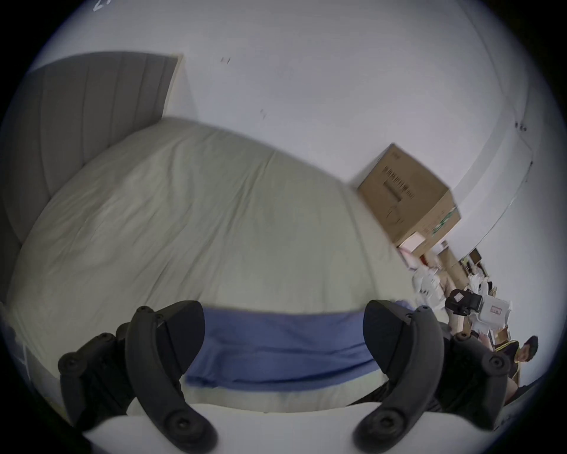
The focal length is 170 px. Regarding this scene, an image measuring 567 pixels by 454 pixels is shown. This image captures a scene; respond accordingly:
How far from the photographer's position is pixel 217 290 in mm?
275

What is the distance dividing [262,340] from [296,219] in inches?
15.07

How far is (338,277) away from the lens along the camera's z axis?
45.4 cm

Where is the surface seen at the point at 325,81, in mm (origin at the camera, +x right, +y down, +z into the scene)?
(240, -847, 711)

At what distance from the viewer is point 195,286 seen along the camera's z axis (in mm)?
259

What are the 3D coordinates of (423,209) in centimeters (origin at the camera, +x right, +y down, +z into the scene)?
(81.0, -10.4, 75.1)

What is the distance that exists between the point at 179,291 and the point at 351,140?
1234 mm

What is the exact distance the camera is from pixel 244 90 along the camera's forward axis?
2.349 ft

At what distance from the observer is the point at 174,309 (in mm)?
67

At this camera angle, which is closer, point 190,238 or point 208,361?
point 208,361

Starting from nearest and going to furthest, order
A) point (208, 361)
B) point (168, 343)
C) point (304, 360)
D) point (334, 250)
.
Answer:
point (168, 343) → point (208, 361) → point (304, 360) → point (334, 250)

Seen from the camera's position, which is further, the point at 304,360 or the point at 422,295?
the point at 422,295

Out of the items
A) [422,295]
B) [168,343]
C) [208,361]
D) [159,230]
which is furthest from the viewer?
[422,295]

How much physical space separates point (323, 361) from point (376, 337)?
273 mm

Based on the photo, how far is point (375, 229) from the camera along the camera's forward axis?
0.882m

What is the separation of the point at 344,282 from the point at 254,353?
0.322m

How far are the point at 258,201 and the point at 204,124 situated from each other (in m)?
0.702

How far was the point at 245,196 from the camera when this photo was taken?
1.645ft

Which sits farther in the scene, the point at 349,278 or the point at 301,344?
the point at 349,278

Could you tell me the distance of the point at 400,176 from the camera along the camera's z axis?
94.5 cm

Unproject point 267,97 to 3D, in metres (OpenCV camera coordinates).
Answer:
(-0.094, -0.734, 0.765)

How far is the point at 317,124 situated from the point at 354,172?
49.6 centimetres

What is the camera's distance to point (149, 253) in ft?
0.811
